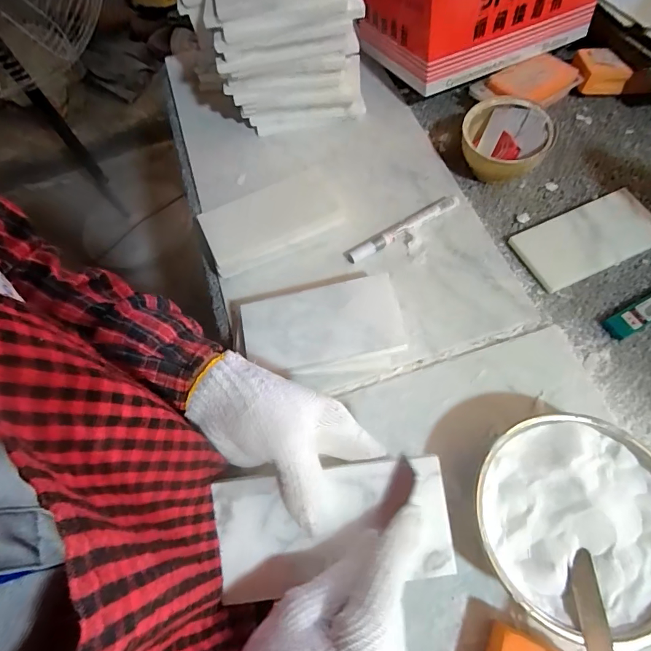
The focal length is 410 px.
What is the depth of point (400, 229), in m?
0.453
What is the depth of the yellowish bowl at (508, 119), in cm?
48.2
